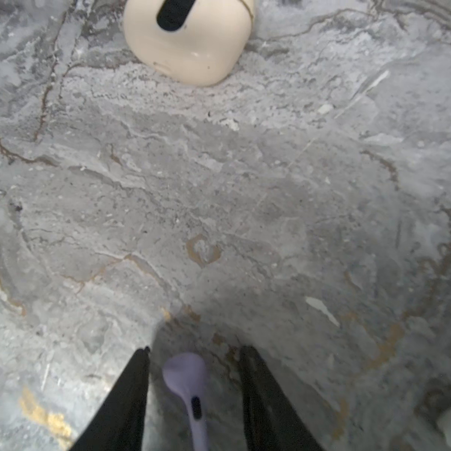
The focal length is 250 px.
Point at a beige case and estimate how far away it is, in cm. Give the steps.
Location: (193, 53)
Edge pixels: (127, 43), (245, 43)
Size in the image = 245 - 127 = 118 px
Real size ~ 5.1 cm
Depth = focal length * real size / size in the image = 250 * 5.1 / 118 = 10.8 cm
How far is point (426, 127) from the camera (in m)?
0.104
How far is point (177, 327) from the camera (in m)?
0.103
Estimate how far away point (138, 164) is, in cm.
11.6
